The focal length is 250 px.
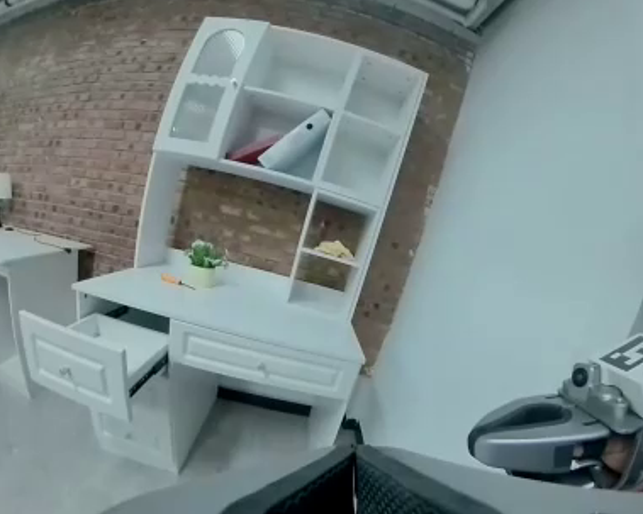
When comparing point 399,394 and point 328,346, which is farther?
point 399,394

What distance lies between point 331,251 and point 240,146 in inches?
26.44

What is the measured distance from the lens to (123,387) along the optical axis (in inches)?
19.24

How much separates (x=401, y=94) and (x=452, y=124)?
36.8 centimetres

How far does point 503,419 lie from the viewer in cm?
14.5

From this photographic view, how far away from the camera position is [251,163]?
3.691 ft

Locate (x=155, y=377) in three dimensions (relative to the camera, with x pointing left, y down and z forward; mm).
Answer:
(568, 370, 725)

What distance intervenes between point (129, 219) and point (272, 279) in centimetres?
90.8

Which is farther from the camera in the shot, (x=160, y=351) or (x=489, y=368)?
(x=160, y=351)

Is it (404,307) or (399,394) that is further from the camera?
(404,307)

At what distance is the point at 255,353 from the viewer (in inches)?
28.52

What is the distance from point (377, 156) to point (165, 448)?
62.75 inches

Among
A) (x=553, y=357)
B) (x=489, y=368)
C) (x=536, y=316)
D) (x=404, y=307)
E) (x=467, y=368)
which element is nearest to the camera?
(x=553, y=357)

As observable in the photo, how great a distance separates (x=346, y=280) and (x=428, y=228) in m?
0.523

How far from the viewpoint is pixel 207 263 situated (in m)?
1.057

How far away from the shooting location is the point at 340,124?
111.9 cm

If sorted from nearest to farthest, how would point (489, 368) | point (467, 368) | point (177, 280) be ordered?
point (489, 368), point (467, 368), point (177, 280)

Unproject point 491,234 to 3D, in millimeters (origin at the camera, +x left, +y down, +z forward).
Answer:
(-581, -101, 799)

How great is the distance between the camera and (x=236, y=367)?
2.389 ft

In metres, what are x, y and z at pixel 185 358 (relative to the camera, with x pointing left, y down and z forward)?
(0.434, 0.299, 0.722)

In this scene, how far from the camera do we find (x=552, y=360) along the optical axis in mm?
414

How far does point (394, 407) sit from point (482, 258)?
2.621ft

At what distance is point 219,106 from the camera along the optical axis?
991mm
